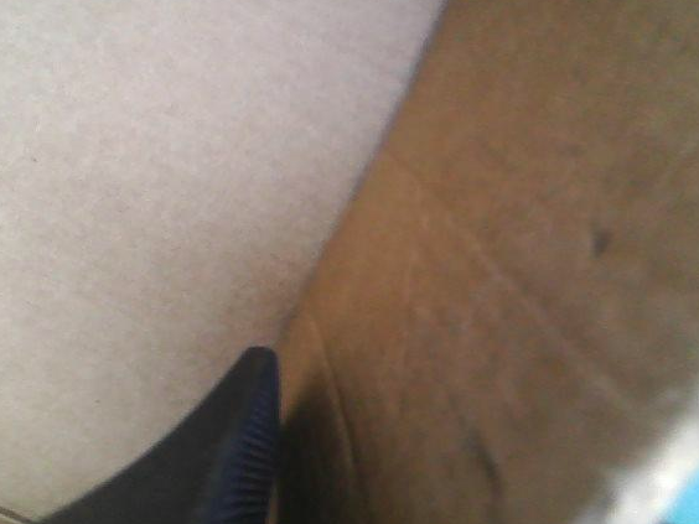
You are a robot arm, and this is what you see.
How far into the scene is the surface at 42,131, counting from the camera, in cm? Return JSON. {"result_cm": 14.1}
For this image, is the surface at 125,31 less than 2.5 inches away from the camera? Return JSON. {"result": false}
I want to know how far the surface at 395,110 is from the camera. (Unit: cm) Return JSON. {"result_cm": 14.0}
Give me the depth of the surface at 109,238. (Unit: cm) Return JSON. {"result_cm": 14.8}
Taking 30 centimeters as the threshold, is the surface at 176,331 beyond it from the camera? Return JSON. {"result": false}
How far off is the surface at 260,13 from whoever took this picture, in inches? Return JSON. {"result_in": 5.2}
